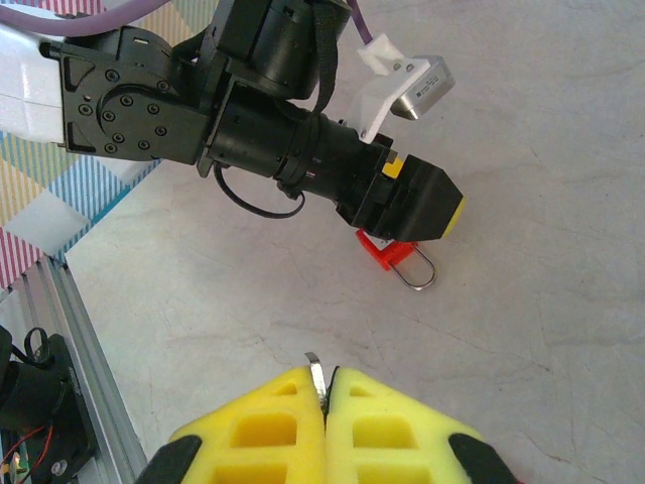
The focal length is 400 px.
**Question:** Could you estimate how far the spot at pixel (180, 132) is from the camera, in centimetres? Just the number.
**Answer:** 22.5

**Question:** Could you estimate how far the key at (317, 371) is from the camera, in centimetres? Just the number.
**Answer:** 8.8

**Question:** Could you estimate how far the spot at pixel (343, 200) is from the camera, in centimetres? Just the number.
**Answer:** 29.5

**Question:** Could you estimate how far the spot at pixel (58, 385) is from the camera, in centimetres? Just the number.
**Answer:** 43.0

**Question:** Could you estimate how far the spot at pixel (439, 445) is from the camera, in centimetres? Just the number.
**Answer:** 6.0

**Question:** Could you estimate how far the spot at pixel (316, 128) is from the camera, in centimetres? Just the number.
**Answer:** 26.7

